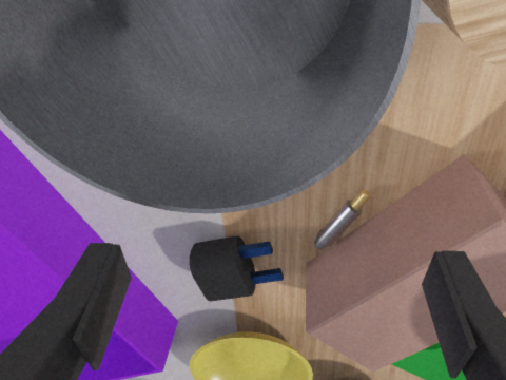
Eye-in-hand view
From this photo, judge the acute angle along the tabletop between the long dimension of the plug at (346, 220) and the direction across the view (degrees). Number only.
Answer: 62
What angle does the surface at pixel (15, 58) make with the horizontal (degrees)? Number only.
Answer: 90
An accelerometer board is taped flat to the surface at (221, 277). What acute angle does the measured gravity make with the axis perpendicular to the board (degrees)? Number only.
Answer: 2
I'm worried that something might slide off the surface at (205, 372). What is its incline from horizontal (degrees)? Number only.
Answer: 49
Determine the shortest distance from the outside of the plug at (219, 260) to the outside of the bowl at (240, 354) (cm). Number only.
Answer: 3.9
